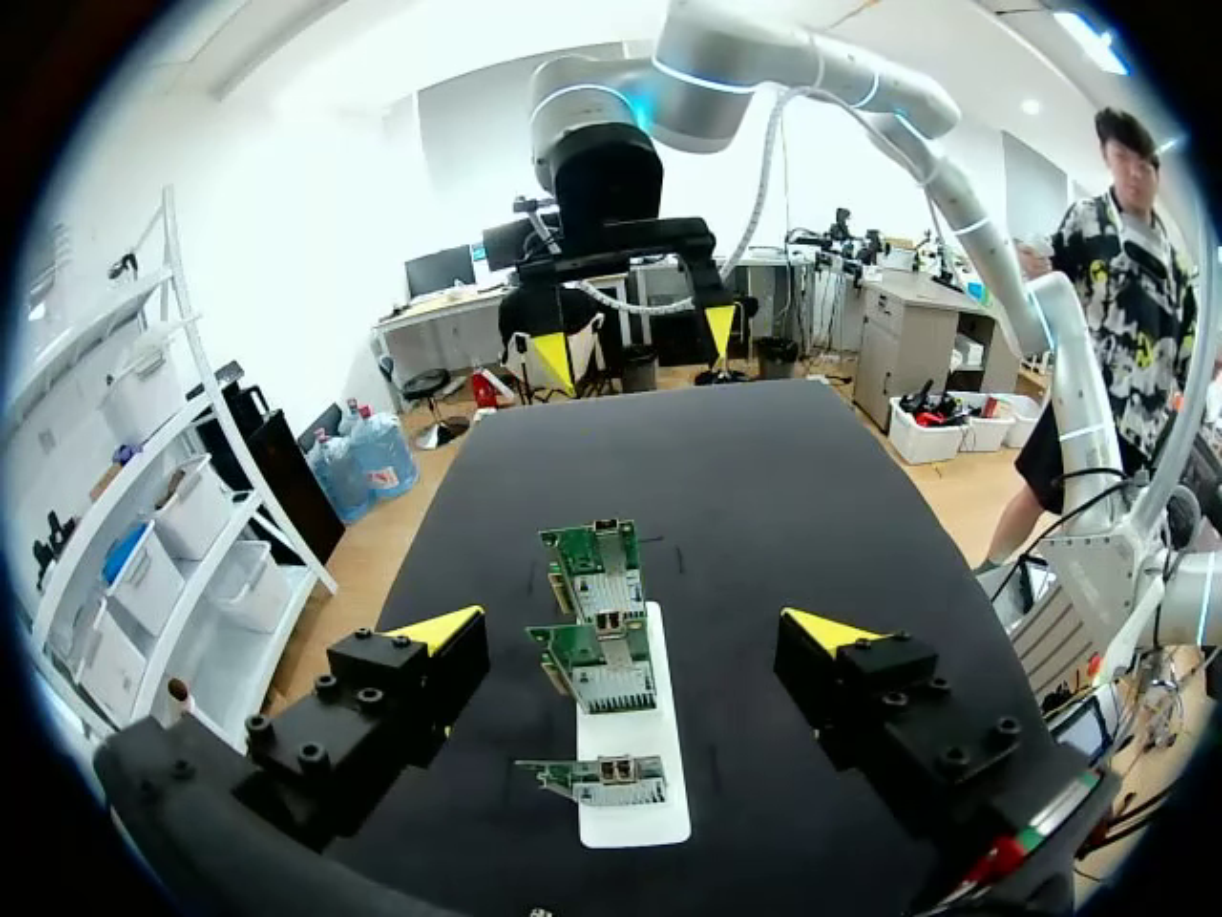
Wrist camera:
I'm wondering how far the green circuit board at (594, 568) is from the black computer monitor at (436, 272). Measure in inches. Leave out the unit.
127.4

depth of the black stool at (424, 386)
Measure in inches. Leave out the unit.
82.0

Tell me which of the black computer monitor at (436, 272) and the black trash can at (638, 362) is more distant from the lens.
black computer monitor

